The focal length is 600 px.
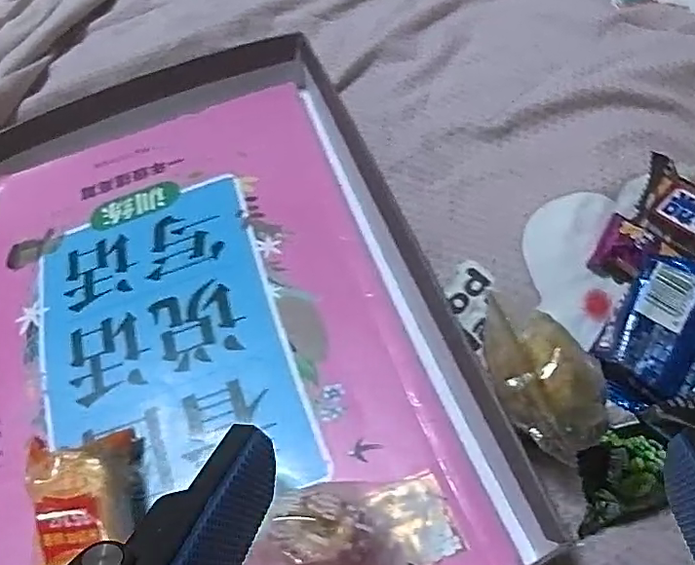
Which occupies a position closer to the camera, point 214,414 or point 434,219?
point 214,414

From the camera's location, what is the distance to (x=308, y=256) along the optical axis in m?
0.271

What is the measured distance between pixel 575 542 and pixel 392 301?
123 millimetres

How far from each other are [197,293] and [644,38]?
0.315 m

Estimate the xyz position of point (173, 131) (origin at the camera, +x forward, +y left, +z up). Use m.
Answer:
(0.329, 0.102, 0.084)

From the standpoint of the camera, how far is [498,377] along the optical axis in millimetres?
193

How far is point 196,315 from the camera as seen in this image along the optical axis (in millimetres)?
258

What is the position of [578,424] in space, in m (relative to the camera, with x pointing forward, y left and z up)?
(0.179, -0.073, -0.046)

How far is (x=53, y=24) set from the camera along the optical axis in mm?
409

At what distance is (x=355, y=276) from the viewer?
0.263m

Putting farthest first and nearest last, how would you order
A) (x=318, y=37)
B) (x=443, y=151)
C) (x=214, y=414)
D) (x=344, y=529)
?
(x=318, y=37)
(x=443, y=151)
(x=214, y=414)
(x=344, y=529)

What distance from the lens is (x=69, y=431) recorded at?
0.233 meters

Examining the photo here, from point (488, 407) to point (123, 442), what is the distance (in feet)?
0.459

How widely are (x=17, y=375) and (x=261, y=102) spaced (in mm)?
197

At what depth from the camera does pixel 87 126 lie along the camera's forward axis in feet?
1.077

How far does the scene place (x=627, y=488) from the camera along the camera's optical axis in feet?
0.578

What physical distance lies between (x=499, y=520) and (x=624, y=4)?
0.381m

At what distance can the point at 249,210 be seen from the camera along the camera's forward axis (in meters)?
0.291

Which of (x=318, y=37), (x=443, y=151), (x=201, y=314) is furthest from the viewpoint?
(x=318, y=37)

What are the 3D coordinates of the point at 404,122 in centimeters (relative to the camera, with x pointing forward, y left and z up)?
(32.0, -2.9, 8.7)

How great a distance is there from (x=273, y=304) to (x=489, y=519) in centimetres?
12.5

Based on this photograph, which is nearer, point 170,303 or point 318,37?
point 170,303

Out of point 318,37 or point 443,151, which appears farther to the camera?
point 318,37
